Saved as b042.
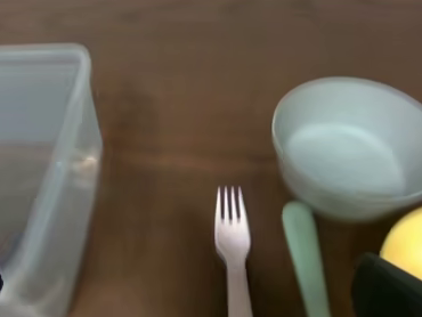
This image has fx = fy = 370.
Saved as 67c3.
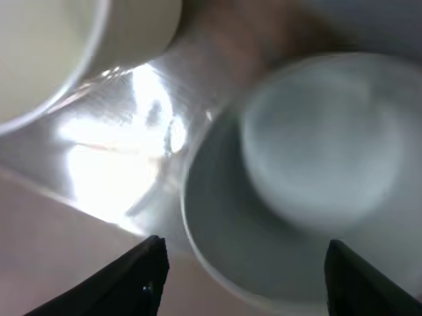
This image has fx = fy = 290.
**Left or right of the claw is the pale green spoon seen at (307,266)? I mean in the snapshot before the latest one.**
right

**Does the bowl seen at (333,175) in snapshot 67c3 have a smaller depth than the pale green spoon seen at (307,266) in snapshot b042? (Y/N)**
Y

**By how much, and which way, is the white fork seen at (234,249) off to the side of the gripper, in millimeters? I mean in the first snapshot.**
right: 45 millimeters

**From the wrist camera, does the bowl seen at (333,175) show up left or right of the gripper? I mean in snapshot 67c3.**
right

